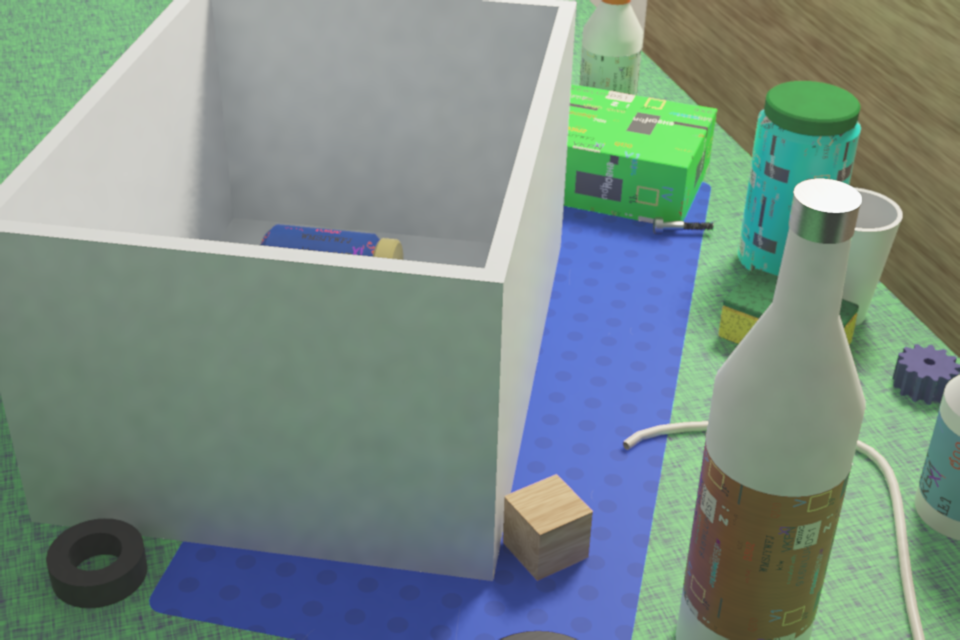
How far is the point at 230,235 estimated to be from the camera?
113.3cm

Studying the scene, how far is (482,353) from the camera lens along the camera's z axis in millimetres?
713

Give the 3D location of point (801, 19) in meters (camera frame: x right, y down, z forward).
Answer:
(0.371, -0.347, 1.517)

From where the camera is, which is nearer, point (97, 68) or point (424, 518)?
point (424, 518)

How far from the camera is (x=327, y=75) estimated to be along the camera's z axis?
3.495ft

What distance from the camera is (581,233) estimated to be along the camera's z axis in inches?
45.42

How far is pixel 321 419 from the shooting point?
75.8 centimetres

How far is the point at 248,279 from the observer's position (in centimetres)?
71.0

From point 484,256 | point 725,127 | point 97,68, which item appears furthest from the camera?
point 725,127

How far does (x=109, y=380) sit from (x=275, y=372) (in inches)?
4.06

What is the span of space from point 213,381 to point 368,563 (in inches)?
6.19

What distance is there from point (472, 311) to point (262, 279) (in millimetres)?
115

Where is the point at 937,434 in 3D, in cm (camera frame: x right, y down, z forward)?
(29.0, 7.3, 83.5)

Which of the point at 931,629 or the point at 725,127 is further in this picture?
the point at 725,127

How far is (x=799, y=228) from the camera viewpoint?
604mm

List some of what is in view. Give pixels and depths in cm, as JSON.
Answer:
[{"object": "box", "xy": [635, 154], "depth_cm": 114.6}]

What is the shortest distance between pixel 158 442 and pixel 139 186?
0.753 feet

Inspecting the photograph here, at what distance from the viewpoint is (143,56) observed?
0.92 meters
